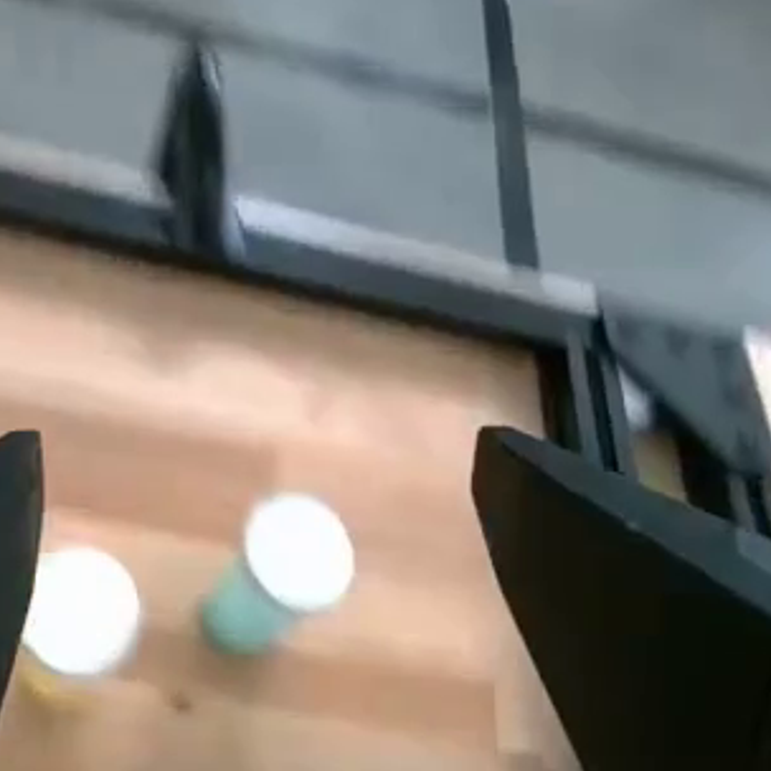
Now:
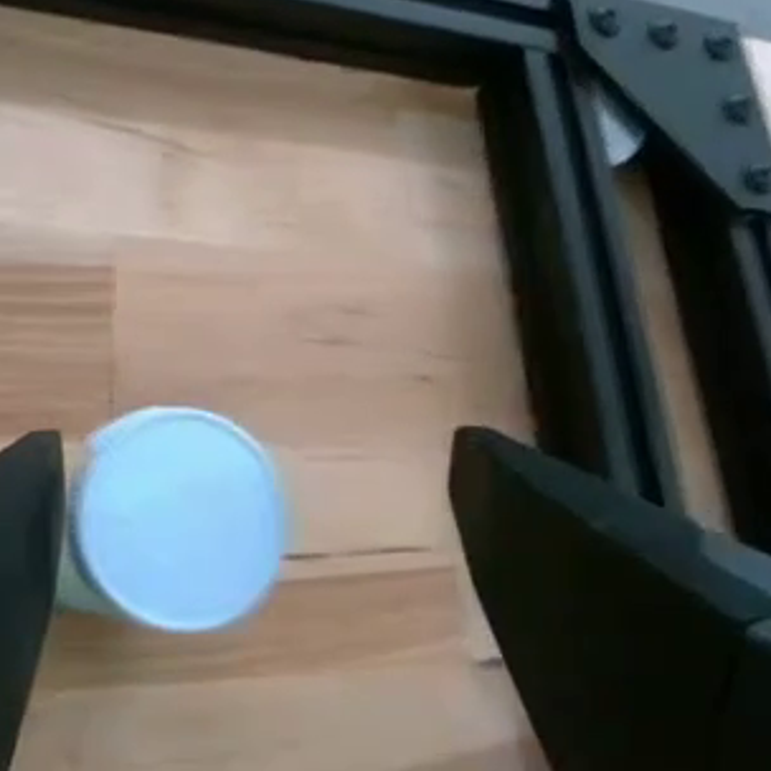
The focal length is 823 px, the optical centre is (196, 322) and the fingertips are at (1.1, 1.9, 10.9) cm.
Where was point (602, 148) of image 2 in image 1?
[623, 415]
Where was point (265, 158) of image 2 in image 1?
[384, 399]
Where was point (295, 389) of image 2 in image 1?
[381, 542]
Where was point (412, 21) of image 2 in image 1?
[489, 321]
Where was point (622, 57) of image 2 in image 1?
[642, 352]
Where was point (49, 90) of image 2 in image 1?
[252, 344]
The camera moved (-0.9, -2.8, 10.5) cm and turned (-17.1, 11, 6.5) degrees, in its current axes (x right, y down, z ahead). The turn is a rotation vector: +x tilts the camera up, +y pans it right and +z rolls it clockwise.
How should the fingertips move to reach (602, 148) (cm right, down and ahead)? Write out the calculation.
Match in image 1: (623, 415)
Lens distortion: small
Corrected for the turn = (623, 415) rotated by (17.1, -11, -6.5) degrees = (437, 131)
Parallax in x = 437 - 602 = -165 px
Pixels from centre = 437 - 196 = 241 px
Depth = (focal length × move right - pixels from centre × move ahead) / parallax = (823 × (-0.9) - 241 × 10.5) / (-165) = (-740.7 - 2530.5) / (-165) = -3271.2 / (-165) = 19.8 cm
Right of the camera = (x - centre x) × depth / focal length = (602 - 196) × 19.8 / 823 = 9.8 cm
Down from the camera = (y - centre y) × depth / focal length = (148 - 322) × 19.8 / 823 = -4.2 cm
From the fingertips = (right, down, depth) - fingertips = (9.8, -4.2, 19.8) - (1.1, 1.9, 10.9) = (8.7, -6.1, 8.9) cm
Between the fingers? no
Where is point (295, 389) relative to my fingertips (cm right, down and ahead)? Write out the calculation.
Match in image 1: (381, 542)
Lens distortion: small
Corrected for the turn = (381, 542) rotated by (17.1, -11, -6.5) degrees = (225, 277)
Parallax in y = 277 - 389 = -112 px
Pixels from centre = 277 - 322 = -45 px
Depth = (focal length × move down - pixels from centre × move ahead) / parallax = (823 × (-2.8) - (-45) × 10.5) / (-112) = (-2304.4 - (-472.5)) / (-112) = -1831.9 / (-112) = 16.4 cm
Right of the camera = (x - centre x) × depth / focal length = (295 - 196) × 16.4 / 823 = 2.0 cm
Down from the camera = (y - centre y) × depth / focal length = (389 - 322) × 16.4 / 823 = 1.3 cm
From the fingertips = (right, down, depth) - fingertips = (2.0, 1.3, 16.4) - (1.1, 1.9, 10.9) = (0.9, -0.6, 5.5) cm
Between the fingers? no
